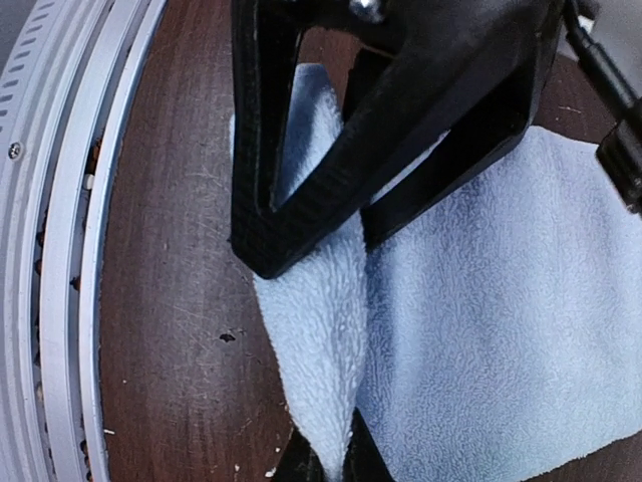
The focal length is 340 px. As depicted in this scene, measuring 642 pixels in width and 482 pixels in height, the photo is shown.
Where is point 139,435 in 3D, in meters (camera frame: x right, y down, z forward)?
(-0.090, 0.095, 0.129)

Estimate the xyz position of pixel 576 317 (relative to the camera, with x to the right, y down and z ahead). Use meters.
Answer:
(0.130, 0.041, 0.141)

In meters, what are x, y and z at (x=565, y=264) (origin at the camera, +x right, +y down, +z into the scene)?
(0.122, 0.013, 0.144)

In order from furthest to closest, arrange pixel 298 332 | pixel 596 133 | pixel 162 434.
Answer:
pixel 596 133, pixel 162 434, pixel 298 332

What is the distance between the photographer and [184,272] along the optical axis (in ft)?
0.455

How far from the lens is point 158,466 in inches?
5.02

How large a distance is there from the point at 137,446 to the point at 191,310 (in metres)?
0.079

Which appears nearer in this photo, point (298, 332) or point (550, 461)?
point (298, 332)

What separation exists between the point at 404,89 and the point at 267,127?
0.120ft

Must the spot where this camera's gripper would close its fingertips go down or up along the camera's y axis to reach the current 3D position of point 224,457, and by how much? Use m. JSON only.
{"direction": "down", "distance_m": 0.046}

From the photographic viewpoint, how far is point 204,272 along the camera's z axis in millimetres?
139

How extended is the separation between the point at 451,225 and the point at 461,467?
0.376ft

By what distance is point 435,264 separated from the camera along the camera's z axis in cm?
13.7

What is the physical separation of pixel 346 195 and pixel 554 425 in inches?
6.76

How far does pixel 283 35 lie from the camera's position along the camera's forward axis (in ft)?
0.229

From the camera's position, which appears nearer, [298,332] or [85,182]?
[298,332]

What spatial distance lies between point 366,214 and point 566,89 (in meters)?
0.162

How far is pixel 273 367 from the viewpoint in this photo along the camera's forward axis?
13.6 cm

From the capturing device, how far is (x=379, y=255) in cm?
13.5

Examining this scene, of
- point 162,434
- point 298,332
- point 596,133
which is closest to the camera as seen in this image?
point 298,332

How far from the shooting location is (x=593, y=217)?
0.484 ft

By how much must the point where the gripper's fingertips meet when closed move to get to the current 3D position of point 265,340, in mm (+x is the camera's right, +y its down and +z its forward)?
(-27, -12, 45)

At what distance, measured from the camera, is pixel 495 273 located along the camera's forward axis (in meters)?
0.139

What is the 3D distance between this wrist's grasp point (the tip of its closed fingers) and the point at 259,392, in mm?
53

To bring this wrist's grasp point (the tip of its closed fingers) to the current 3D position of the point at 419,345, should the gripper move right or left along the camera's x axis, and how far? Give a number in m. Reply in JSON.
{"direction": "right", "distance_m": 0.037}

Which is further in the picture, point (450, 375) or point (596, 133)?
point (596, 133)

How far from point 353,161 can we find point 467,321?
0.350 feet
